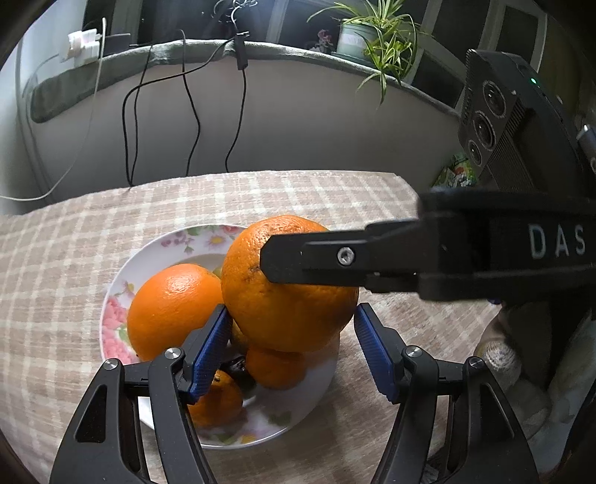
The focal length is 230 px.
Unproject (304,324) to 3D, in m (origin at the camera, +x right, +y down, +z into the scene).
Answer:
(0.004, 0.033, 0.093)

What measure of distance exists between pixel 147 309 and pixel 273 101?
1.325 ft

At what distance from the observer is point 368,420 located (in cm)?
13.7

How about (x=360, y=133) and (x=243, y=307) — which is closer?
(x=243, y=307)

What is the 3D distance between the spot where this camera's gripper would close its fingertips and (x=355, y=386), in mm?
95

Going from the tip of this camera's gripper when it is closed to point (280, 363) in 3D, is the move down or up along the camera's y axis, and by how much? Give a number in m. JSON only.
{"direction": "down", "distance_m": 0.031}

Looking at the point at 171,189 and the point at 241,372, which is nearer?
the point at 241,372

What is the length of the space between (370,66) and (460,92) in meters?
1.68

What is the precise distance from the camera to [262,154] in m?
0.45

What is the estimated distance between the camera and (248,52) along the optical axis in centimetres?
27.3

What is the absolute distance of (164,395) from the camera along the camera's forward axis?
0.05 metres

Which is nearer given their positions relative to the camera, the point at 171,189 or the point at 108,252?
the point at 108,252

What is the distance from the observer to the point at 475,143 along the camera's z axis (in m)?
0.09

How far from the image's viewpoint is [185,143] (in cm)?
37.0

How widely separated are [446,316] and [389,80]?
477 mm

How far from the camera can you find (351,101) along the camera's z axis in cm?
40.3

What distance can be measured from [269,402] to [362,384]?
8.1cm

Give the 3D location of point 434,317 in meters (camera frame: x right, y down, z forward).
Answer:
(0.156, 0.078, 0.212)

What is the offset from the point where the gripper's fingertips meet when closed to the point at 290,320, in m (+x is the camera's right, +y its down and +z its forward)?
(-0.001, -0.004, -0.038)

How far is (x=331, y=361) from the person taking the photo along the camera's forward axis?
14.0 centimetres

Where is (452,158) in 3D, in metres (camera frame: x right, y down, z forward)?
(0.557, -0.314, 0.618)

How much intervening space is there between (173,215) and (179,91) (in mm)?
241

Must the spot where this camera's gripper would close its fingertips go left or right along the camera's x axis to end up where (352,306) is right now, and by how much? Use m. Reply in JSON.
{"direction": "right", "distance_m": 0.028}

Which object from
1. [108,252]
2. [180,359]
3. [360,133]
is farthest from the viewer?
[360,133]

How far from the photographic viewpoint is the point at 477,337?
0.20 metres

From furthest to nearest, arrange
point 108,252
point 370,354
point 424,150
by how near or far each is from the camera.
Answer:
point 424,150, point 108,252, point 370,354

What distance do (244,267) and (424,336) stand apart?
20.0cm
